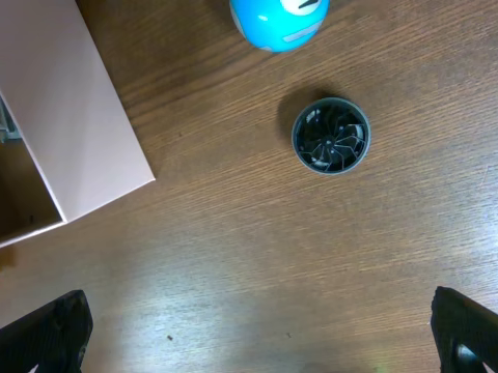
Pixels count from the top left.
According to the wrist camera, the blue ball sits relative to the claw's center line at 7.5 cm up.
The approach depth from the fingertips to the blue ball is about 14.2 cm.
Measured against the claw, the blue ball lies right.
